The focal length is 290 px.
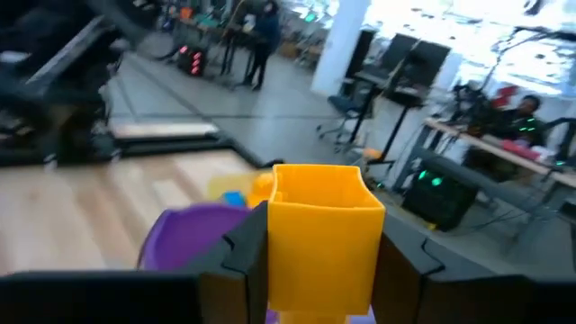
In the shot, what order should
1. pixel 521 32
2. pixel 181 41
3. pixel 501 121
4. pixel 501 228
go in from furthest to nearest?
pixel 181 41
pixel 521 32
pixel 501 228
pixel 501 121

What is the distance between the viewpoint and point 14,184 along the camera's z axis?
474mm

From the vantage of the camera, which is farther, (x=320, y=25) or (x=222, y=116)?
(x=320, y=25)

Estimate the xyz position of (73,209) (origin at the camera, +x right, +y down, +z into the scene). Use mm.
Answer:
(-345, 74, 467)

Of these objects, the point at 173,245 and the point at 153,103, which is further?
the point at 153,103

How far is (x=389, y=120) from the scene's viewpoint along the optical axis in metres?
3.887

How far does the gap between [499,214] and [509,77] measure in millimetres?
1836

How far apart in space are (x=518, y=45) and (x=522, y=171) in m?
1.914

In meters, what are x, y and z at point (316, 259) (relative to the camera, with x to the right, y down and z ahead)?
(0.008, 0.027, 0.081)

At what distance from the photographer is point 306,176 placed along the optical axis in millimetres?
112

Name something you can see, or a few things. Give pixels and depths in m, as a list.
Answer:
- yellow brick (321, 236): 0.080 m

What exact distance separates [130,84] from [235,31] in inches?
73.25

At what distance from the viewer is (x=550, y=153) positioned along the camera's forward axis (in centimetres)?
267.9

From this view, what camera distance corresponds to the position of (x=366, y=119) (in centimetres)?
383.7

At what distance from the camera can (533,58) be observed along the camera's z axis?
3.664m

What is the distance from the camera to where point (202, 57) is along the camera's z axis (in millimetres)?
5052

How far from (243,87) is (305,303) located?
5508 mm

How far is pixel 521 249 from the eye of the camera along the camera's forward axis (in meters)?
2.809
